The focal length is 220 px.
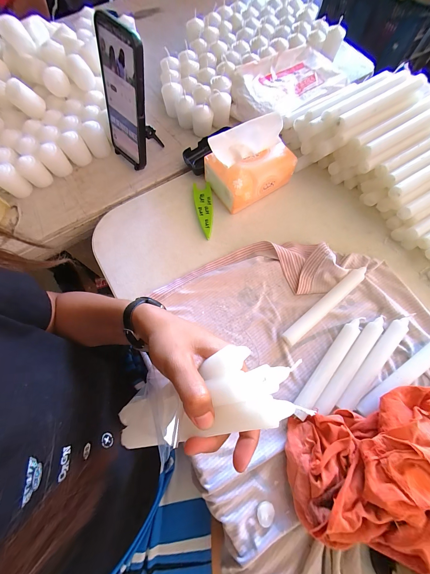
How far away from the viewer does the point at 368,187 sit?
0.363 m

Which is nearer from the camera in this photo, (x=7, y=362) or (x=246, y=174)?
(x=7, y=362)

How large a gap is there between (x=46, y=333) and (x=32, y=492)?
14.9cm

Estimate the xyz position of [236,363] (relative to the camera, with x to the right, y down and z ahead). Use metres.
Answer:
(0.015, 0.054, 0.160)

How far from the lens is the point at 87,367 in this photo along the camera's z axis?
288 millimetres

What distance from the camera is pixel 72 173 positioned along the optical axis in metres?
0.403

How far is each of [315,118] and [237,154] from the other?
127 mm

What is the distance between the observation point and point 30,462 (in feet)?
0.590

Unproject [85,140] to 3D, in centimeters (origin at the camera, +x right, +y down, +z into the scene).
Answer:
(-22.4, -25.4, 38.7)

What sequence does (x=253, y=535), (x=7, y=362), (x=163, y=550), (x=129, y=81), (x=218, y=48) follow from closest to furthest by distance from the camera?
(x=7, y=362)
(x=253, y=535)
(x=129, y=81)
(x=163, y=550)
(x=218, y=48)

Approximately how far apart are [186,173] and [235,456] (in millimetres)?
417

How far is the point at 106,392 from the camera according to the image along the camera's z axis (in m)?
0.309

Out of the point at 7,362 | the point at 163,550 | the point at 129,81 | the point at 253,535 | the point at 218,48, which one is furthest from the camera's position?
the point at 218,48

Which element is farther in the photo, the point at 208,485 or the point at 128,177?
the point at 128,177

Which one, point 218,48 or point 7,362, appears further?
point 218,48

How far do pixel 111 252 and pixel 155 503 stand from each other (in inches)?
16.57

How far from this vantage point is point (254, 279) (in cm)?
34.1

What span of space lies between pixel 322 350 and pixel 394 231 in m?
0.228

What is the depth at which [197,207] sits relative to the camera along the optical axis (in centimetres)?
37.5

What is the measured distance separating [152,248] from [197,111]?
270mm

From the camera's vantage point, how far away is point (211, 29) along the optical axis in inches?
18.48

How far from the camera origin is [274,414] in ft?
0.474

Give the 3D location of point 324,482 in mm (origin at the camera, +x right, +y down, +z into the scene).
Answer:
(110, 195, 223)
